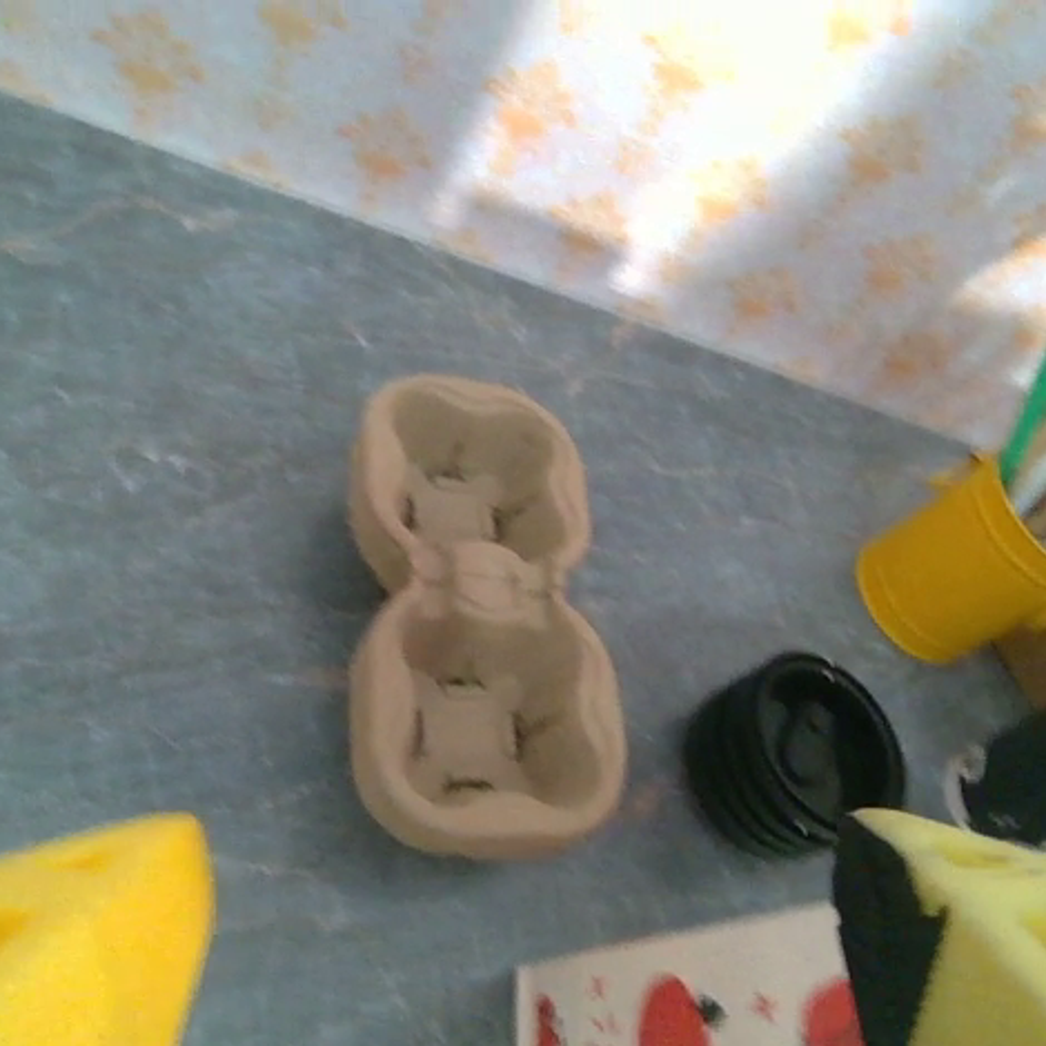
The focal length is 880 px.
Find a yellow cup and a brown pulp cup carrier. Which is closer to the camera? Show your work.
Yellow cup: at (953, 577), depth ≈ 51.5 cm
Brown pulp cup carrier: at (484, 695), depth ≈ 38.4 cm
Comparison: 38.4 < 51.5
Closer: brown pulp cup carrier
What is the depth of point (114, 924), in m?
0.07
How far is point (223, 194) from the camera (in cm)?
51.9
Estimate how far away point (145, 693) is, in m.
0.36
